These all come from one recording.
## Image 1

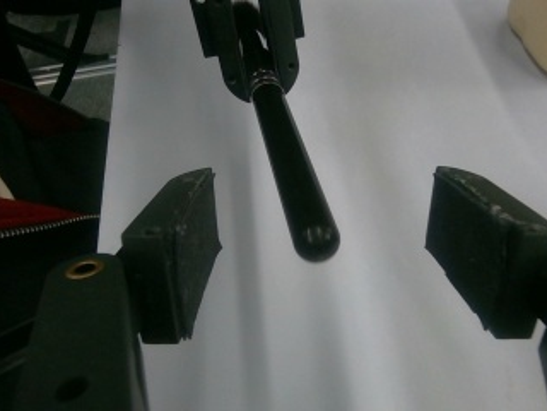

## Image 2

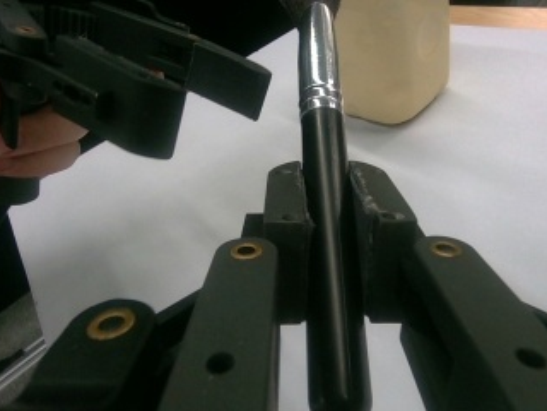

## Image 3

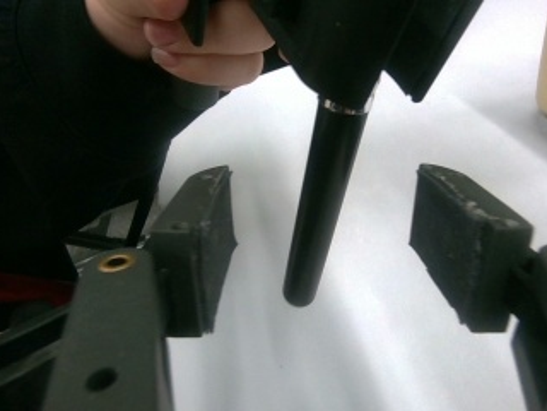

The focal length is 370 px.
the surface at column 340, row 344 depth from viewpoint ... 18.5 cm
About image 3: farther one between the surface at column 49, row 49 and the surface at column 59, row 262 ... the surface at column 59, row 262
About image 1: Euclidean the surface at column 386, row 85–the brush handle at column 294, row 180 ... 18.6 cm
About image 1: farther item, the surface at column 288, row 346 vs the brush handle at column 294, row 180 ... the surface at column 288, row 346
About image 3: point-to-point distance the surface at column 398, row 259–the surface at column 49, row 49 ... 21.3 cm
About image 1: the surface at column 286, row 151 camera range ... 11.2 cm
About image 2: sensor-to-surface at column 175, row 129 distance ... 11.1 cm
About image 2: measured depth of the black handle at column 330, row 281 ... 8.4 cm
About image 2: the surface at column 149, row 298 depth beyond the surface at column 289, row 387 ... 7.8 cm
